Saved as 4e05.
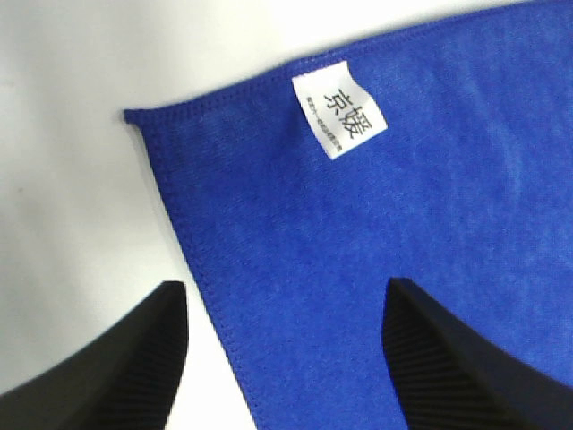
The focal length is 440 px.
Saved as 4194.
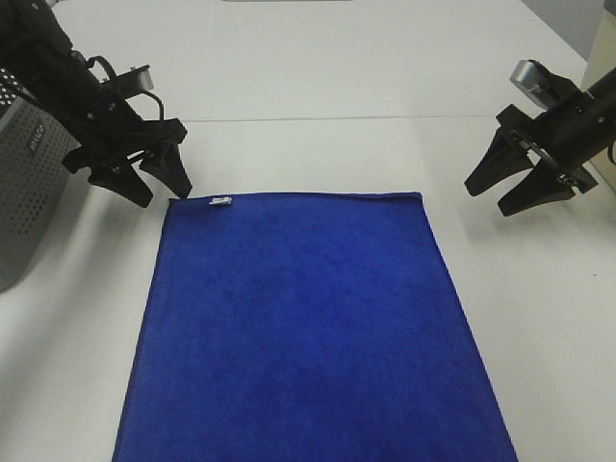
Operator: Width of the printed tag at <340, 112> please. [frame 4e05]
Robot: 2.5cm
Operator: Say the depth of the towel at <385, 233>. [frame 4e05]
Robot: 20.4cm
